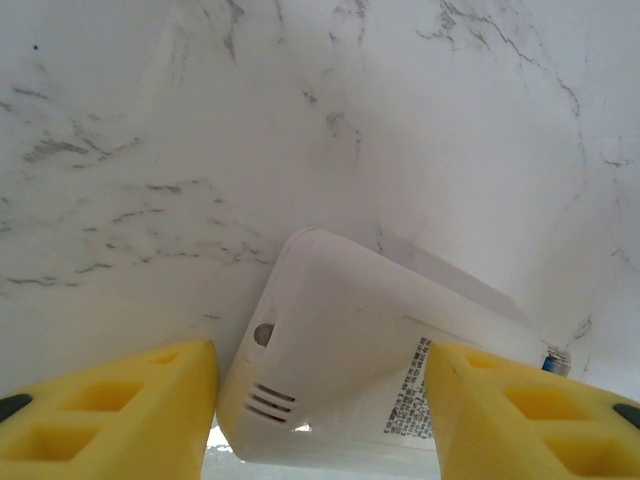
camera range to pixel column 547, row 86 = 5.3 in.
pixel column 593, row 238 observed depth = 6.4 in.
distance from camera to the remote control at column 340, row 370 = 3.5 in.
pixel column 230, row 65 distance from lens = 3.4 in.
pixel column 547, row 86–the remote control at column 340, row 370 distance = 4.8 in.
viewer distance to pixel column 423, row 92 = 4.4 in.
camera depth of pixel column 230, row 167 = 3.5 in.
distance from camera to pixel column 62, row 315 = 3.0 in.
